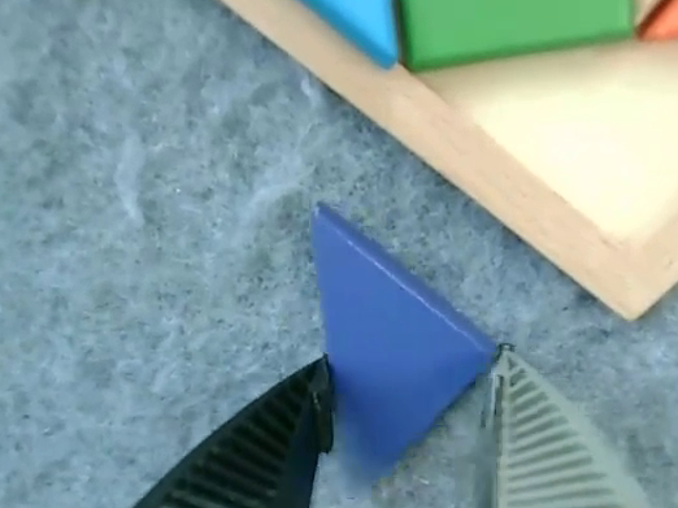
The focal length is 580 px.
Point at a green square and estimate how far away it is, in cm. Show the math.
Position in the image: (456, 20)
Opposite edges: (401, 24), (631, 24)
Span in pixels = 631 - 401 = 230 px
True span: about 3.5 cm
Depth = focal length * true span / span in pixels = 580 * 3.5 / 230 = 8.8 cm
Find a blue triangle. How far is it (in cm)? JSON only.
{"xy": [404, 354], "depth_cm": 11.7}
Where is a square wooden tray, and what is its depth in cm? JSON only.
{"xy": [624, 156], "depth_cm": 10.5}
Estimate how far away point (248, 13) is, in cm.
9.6
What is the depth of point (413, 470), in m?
0.136
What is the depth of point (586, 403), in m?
0.126
